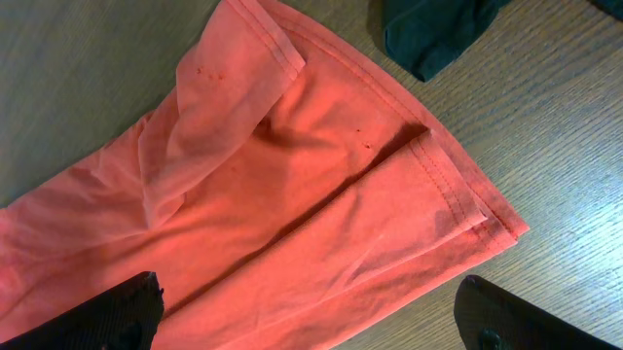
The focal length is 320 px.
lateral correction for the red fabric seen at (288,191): left
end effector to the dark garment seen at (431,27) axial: 139 mm
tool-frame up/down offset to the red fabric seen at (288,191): down by 38 mm
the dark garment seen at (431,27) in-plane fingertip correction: right by 74 mm / up by 73 mm
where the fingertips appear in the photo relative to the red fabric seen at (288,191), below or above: below
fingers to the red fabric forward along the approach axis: 137 mm
